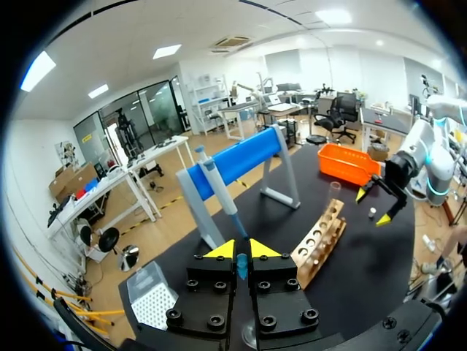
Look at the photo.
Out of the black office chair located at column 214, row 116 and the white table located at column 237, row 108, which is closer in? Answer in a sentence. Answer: The white table sits closer.
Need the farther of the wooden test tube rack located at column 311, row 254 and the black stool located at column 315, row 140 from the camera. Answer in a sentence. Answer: The more distant is the black stool.
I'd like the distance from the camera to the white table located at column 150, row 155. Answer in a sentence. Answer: The camera is 150.6 centimeters from the white table located at column 150, row 155.
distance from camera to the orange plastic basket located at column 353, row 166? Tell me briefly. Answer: 48.7 centimeters.
